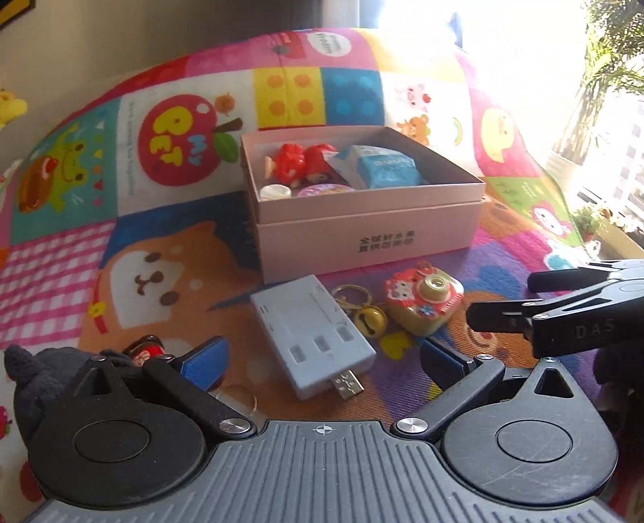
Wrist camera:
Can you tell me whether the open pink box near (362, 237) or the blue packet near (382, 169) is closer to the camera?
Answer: open pink box
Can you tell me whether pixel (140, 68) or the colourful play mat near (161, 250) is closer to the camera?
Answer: colourful play mat near (161, 250)
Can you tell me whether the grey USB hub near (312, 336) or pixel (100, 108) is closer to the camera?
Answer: grey USB hub near (312, 336)
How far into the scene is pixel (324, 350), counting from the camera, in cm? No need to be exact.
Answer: 16
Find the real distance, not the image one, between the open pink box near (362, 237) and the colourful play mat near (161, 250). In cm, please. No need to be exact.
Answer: 19
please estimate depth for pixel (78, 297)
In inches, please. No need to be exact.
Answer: 8
